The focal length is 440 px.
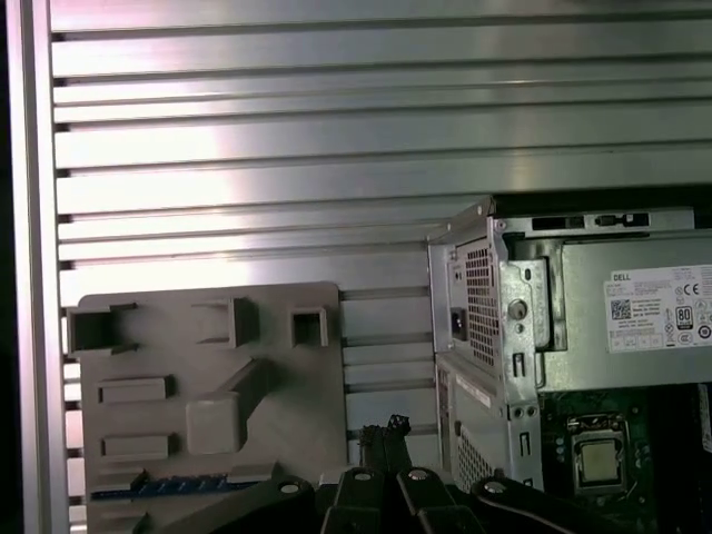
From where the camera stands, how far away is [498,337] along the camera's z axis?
214 millimetres

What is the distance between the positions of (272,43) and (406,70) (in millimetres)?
121

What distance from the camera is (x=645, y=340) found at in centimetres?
22.8

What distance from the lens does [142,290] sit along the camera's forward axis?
37.3 cm

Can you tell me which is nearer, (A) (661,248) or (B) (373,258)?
(A) (661,248)

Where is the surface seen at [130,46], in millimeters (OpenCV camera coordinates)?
(-196, -199, 382)

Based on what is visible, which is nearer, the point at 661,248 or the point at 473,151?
the point at 661,248

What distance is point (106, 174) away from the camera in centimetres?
37.8

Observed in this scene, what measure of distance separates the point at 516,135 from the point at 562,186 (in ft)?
0.200

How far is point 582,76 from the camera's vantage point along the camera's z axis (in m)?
0.394

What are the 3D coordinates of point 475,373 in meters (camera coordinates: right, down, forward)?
(0.079, 0.065, 0.288)

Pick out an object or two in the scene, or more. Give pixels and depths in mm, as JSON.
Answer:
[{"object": "grey holder block", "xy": [210, 401], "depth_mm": 232}]

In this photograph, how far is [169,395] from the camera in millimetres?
362

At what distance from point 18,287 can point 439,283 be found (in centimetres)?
35.8

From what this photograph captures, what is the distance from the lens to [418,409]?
1.244 feet

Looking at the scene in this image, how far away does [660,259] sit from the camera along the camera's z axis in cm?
22.9

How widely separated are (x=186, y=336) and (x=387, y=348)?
0.170 m
